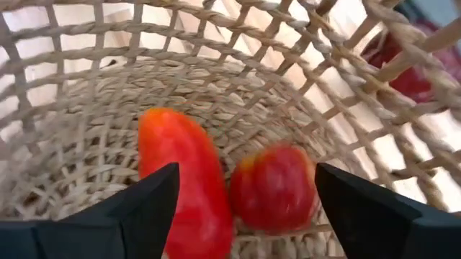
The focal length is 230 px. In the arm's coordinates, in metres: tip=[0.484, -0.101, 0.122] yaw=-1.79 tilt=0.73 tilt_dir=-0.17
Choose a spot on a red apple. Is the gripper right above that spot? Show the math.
Red apple: at (273, 188)
Going straight down, the gripper lands at: (246, 185)
Gap right in the image: about 0.016 m
Gap up in the image: about -0.003 m
Image right, in the arm's axes = (cos(yaw), sin(yaw)) = (cos(-1.79), sin(-1.79)) = (-0.217, -0.976)
Image up, in the arm's axes = (-sin(yaw), cos(yaw)) = (0.976, -0.217)
Move = gap right * image right + gap up * image up = 0.016 * (-0.217, -0.976) + (-0.003) * (0.976, -0.217) = (-0.006, -0.015) m
Goal = tip + move = (0.484, -0.101) + (-0.006, -0.015) = (0.478, -0.116) m
Length of the move = sqrt((-0.006)^2 + (-0.015)^2) = 0.016 m
Lined up (within 0.02 m)? 0.016 < 0.02, so yes
